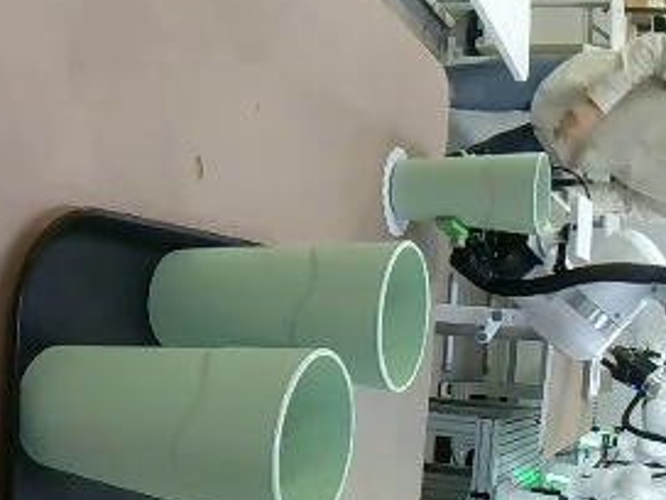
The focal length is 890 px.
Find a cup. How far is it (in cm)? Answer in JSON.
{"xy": [236, 435], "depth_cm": 37.3}
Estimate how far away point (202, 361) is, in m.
0.404
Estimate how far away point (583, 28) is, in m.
3.978
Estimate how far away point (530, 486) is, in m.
2.744
